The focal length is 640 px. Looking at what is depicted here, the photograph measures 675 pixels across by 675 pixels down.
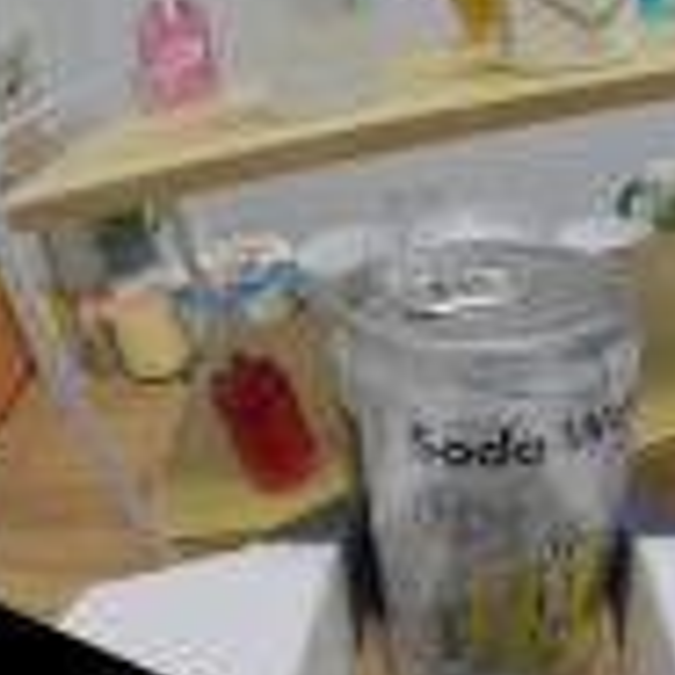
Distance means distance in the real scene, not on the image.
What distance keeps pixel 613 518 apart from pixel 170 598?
71 mm

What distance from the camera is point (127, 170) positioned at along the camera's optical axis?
208 millimetres

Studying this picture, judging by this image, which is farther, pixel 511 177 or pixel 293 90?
pixel 511 177

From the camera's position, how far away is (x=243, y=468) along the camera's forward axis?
1.012ft

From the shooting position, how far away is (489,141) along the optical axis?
1.980m

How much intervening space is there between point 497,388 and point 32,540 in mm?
581

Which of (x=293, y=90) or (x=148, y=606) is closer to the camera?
(x=148, y=606)

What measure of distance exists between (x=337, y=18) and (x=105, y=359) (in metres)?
0.640

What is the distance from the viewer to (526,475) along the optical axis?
85mm

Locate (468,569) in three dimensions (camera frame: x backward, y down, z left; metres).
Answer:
(-0.094, 0.037, -0.018)

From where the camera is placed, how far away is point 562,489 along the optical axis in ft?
0.286

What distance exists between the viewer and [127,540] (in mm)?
514

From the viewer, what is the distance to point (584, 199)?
81.91 inches

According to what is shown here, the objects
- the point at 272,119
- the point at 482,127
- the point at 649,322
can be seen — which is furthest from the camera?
the point at 649,322

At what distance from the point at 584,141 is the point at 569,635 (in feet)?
7.048

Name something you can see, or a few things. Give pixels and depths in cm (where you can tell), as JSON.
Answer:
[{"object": "silver aluminium soda-water can", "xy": [489, 468]}, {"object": "wooden two-tier shelf", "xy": [533, 97], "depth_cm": 18.4}]

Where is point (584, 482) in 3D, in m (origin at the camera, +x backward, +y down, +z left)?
(-0.088, 0.023, -0.035)

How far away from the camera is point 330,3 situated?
0.188 m
